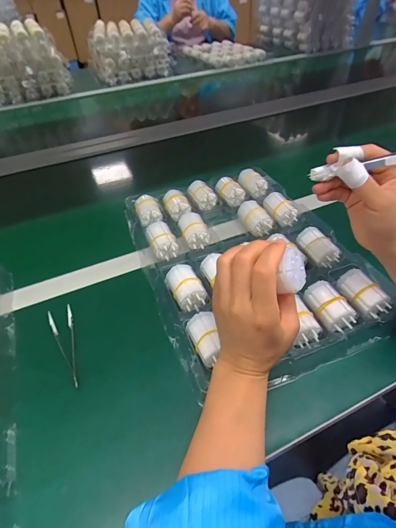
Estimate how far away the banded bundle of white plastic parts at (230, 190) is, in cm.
58.5
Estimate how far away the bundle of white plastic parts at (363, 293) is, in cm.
39.5
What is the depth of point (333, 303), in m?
0.370
